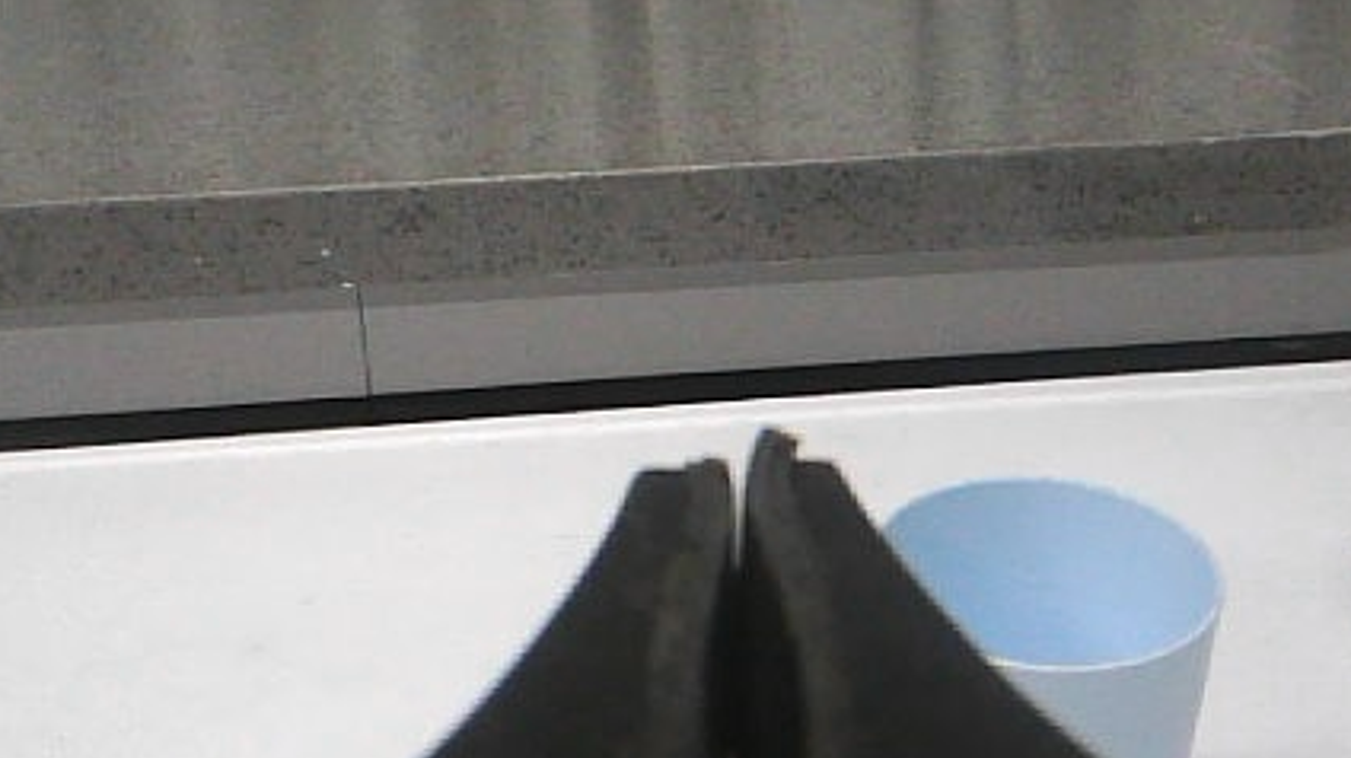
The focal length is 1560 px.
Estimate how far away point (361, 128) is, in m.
0.631
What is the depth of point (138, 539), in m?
0.520
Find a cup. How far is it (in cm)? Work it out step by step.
Location: (1088, 593)
Endpoints: (967, 484), (1199, 698)
Size in the image = sqrt((1199 - 967)^2 + (698 - 484)^2) = 316 px
True size ≈ 7.2 cm
Depth = focal length * true size / size in the image = 1560 * 7.2 / 316 = 35.5 cm
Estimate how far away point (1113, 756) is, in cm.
33.1
